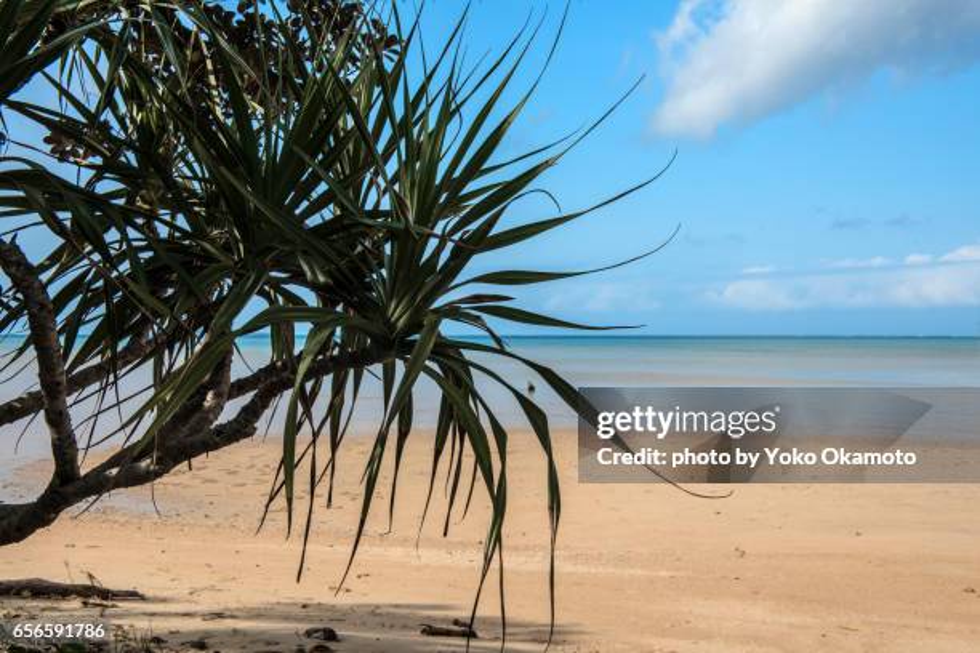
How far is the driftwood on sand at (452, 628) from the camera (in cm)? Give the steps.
Edges: (419, 629), (476, 632)
Real size ~ 24.0 cm
Apparent size = sqrt((476 - 419)**2 + (632 - 629)**2) = 57 px
Focal length ~ 1080 px
Depth = focal length * real size / apparent size = 1080 * 24.0 / 57 = 454.7 cm
